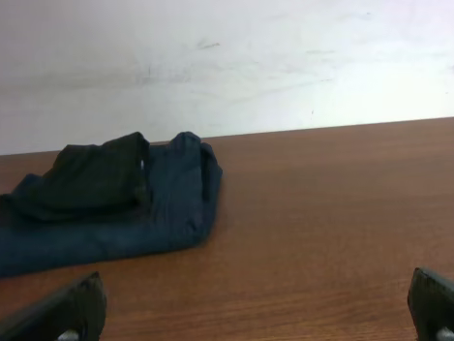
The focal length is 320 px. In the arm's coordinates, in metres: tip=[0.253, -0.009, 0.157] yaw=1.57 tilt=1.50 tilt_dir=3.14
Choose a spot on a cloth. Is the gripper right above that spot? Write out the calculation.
Cloth: at (8, 247)
Going straight down, the gripper lands: below the image
Gap right in the image ≈ -0.267 m
Gap up in the image ≈ 0.175 m
Image right, in the arm's axes = (cos(yaw), sin(yaw)) = (cos(1.57), sin(1.57)) = (0.001, 1.000)
Image up, in the arm's axes = (-sin(yaw), cos(yaw)) = (-1.000, 0.001)
Move = gap right × image right + gap up × image up = -0.267 × (0.001, 1.000) + 0.175 × (-1.000, 0.001) = (-0.175, -0.267) m
Goal = tip + move = (0.253, -0.009) + (-0.175, -0.267) = (0.078, -0.276) m
Distance to move = √((-0.175)² + (-0.267)²) = 0.319 m
Lined up (within 0.02 m)? 0.319 ≥ 0.02, so no
